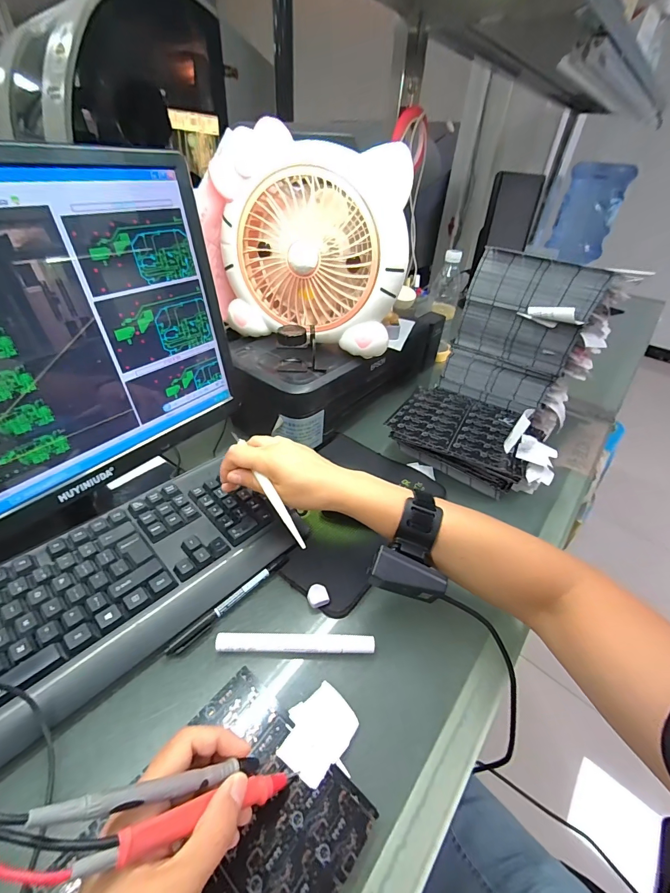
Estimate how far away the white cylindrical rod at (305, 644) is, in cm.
34.2
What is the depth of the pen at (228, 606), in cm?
37.4
